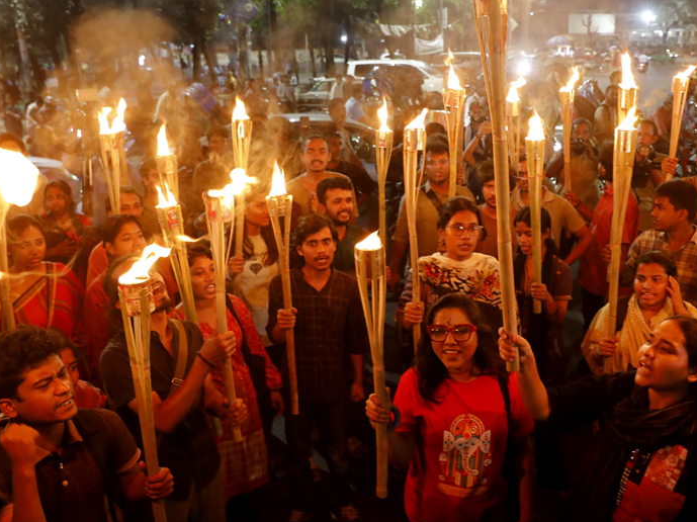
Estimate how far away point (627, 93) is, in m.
3.696
